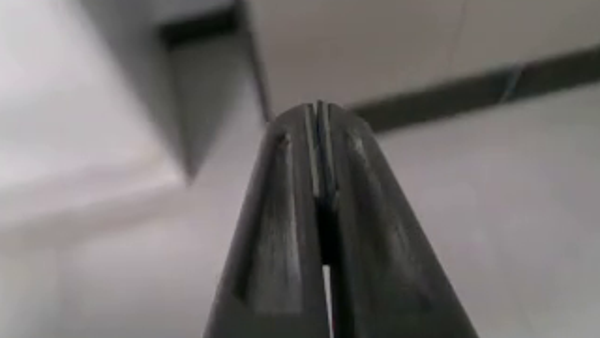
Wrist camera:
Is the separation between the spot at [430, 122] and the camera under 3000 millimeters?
yes
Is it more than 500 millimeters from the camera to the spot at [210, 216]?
yes
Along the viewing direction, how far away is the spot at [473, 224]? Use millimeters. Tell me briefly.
Its depth is about 1111 millimeters.
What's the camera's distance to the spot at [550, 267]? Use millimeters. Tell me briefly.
Estimated at 1096 millimeters.
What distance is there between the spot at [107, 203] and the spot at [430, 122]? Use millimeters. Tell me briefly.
About 620 millimeters.
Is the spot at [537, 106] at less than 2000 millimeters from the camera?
yes
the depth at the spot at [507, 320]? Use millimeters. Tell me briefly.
I'd estimate 1066 millimeters.
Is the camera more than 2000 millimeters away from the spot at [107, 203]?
no
